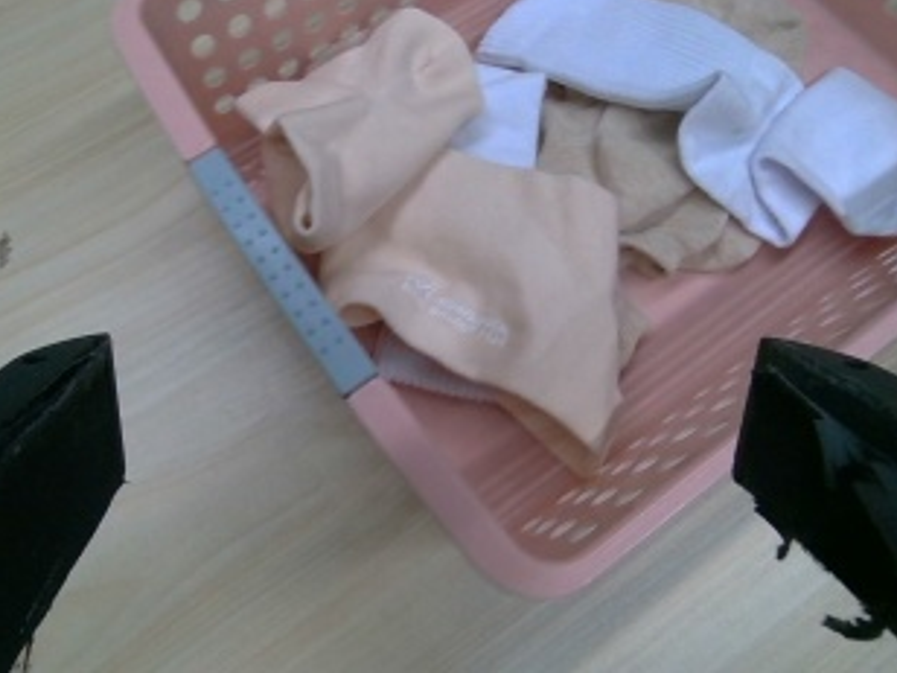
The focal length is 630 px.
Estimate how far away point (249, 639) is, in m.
0.215
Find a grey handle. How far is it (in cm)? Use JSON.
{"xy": [283, 275], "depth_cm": 16.4}
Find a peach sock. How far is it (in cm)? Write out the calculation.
Location: (496, 284)
Edge pixels: (452, 372), (580, 177)
Span in the image = √((580 − 452)² + (372 − 177)²) = 233 px
Actual span ≈ 8.2 cm
Depth = focal length × actual span ÷ span in the image = 630 × 8.2 ÷ 233 = 22.2 cm
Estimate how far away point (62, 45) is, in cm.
29.1
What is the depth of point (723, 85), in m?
0.222
